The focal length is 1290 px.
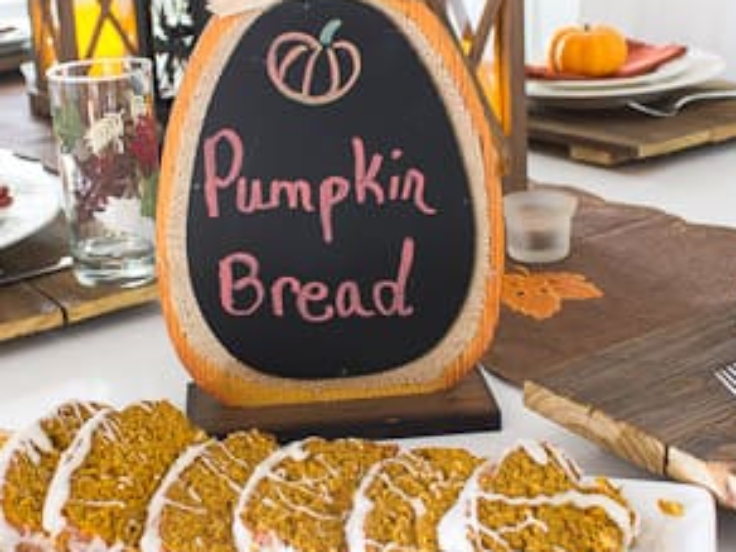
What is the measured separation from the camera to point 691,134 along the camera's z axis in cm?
132

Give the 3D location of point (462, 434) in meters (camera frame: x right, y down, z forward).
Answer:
(0.06, 0.09, 0.77)

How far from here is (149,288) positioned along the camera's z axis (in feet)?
3.21

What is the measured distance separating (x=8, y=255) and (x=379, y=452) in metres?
0.54

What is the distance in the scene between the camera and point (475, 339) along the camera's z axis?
2.60ft

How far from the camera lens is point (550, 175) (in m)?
1.30

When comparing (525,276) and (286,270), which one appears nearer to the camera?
(286,270)

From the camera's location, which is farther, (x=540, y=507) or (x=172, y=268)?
(x=172, y=268)

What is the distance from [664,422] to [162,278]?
30cm

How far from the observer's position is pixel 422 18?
0.75m

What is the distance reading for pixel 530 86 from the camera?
1.44 m

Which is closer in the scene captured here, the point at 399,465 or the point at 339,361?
the point at 399,465

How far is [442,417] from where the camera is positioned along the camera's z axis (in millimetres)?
766

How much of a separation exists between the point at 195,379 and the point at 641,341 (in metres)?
0.27

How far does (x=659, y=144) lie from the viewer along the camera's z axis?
51.1 inches

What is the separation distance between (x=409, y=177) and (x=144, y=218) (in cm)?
31

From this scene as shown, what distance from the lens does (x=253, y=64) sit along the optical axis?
2.46 ft

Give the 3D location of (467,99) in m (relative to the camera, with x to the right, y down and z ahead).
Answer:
(0.06, -0.10, 0.76)

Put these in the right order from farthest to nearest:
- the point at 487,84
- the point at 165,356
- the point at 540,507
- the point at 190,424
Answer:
the point at 487,84
the point at 165,356
the point at 190,424
the point at 540,507

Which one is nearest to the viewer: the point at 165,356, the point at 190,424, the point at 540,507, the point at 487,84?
the point at 540,507

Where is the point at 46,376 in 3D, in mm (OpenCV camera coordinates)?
(-223, 70, 886)

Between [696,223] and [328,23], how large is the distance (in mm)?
482

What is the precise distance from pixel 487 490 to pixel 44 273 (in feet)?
1.76
